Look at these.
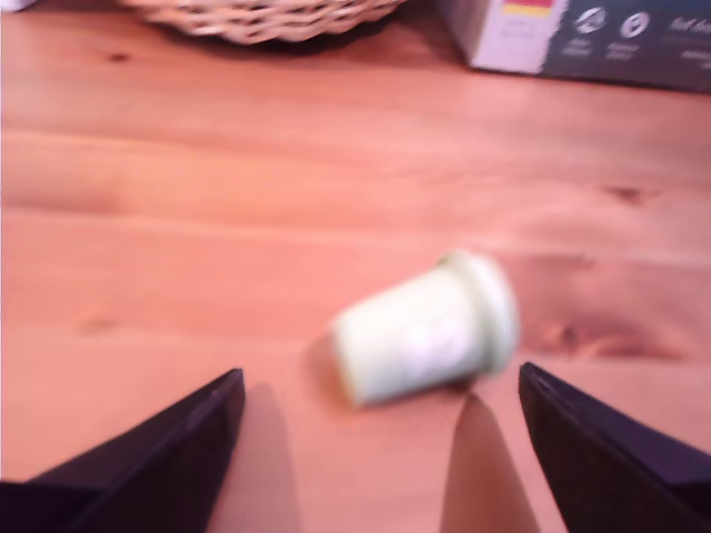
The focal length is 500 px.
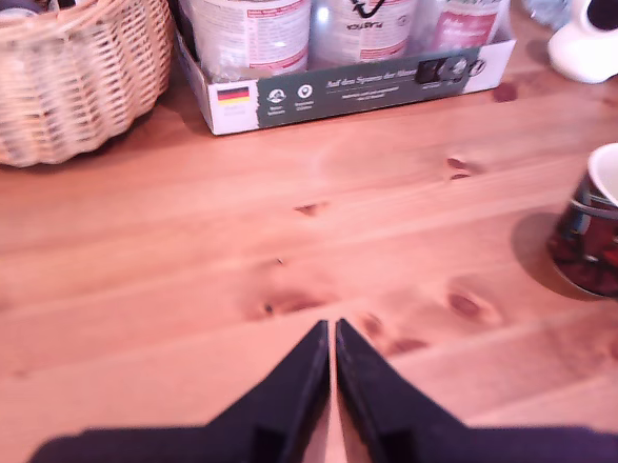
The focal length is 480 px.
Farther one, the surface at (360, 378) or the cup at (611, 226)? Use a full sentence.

Of the surface at (360, 378) and the cup at (611, 226), the one farther from the camera is the cup at (611, 226).

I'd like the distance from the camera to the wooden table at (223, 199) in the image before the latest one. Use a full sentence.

Looking through the camera, the wooden table at (223, 199) in the image before the latest one is about 19.4 cm away.

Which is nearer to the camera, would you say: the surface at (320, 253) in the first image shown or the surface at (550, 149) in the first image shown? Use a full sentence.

Of the surface at (320, 253) in the first image shown and the surface at (550, 149) in the first image shown, the camera is closer to the surface at (320, 253) in the first image shown.

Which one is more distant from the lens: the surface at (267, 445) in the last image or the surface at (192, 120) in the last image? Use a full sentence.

In terms of distance to the camera, between the surface at (267, 445) in the last image and the surface at (192, 120) in the last image the larger belongs to the surface at (192, 120) in the last image.

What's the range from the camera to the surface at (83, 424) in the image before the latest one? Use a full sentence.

Along the camera's viewing axis, the surface at (83, 424) in the image before the latest one is 13.0 cm out.

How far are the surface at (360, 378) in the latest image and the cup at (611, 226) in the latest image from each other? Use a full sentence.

The direct distance between the surface at (360, 378) in the latest image and the cup at (611, 226) in the latest image works out to 27.3 cm.

